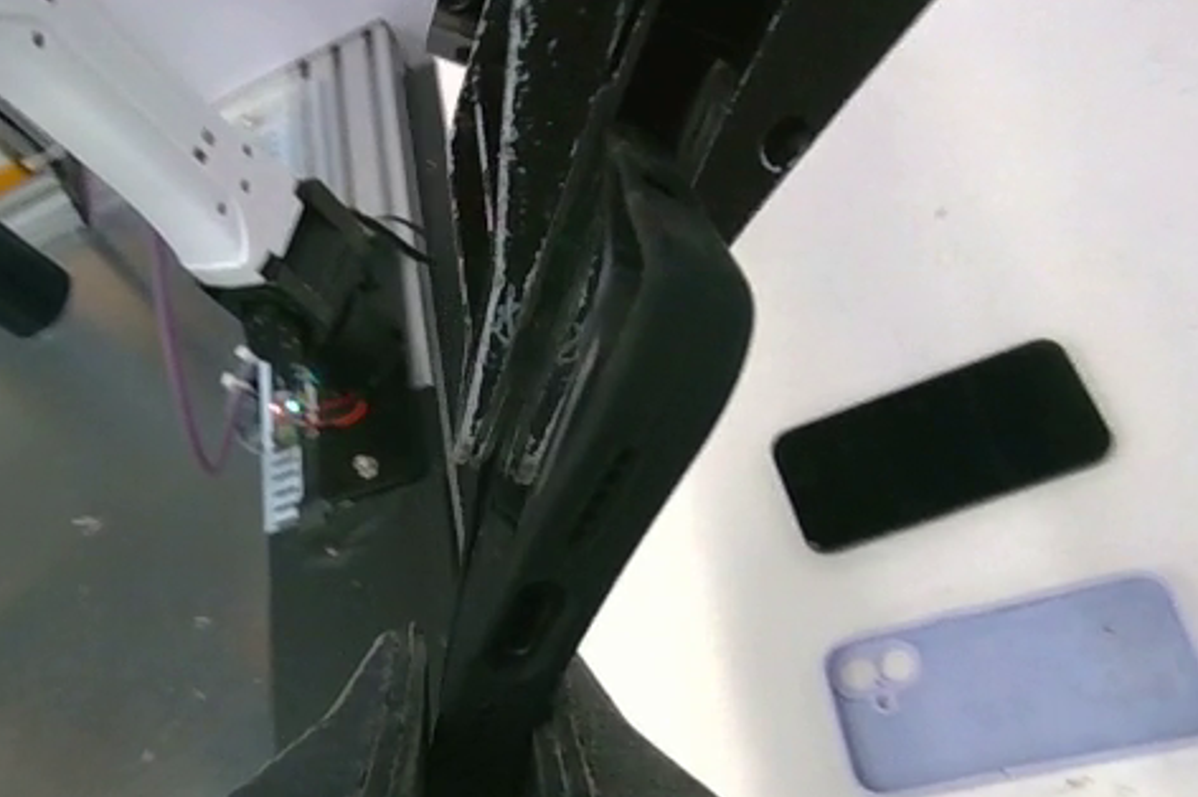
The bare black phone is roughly 0.067 metres across.
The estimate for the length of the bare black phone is 0.143 metres.
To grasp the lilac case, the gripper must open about 0.073 metres.
